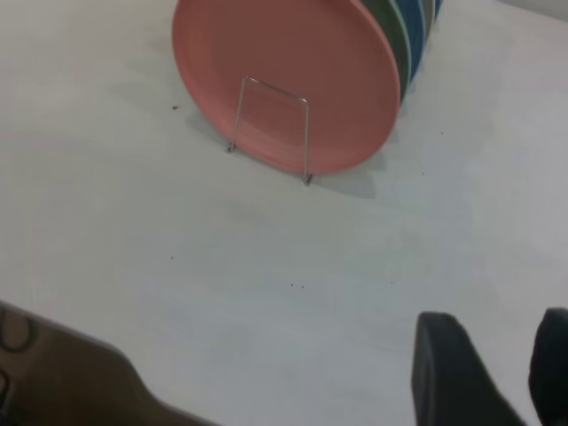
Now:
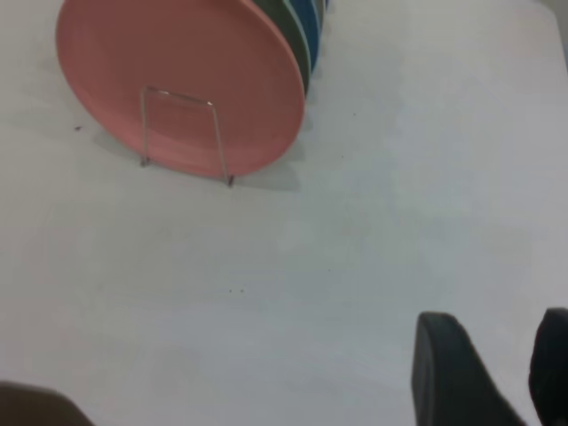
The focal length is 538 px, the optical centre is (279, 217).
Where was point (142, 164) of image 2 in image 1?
[228, 150]
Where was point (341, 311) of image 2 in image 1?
[398, 325]
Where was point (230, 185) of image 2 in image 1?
[307, 183]
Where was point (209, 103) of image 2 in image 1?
[304, 100]
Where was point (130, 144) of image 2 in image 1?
[221, 129]
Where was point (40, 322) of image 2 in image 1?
[113, 280]
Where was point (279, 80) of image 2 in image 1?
[376, 87]
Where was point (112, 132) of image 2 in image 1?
[206, 116]
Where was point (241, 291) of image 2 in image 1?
[303, 286]
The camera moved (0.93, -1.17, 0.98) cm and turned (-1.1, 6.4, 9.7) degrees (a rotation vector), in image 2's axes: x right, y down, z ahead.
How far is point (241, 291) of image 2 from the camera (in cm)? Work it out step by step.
In image 1: (303, 286)
Lens distortion: small
Without the rotation = (303, 286) rotated by (1.1, -6.4, -9.7) degrees = (254, 276)
Disparity in y = 276 − 291 = -15 px
Pixels from centre = 276 − 217 = 59 px
Depth = (focal length × move down − pixels from centre × move ahead) ÷ disparity = (538 × (-1.17) − 59 × 0.98) ÷ (-15) = (-629.46 − 57.82) ÷ (-15) = -687.28 ÷ (-15) = 45.8 cm
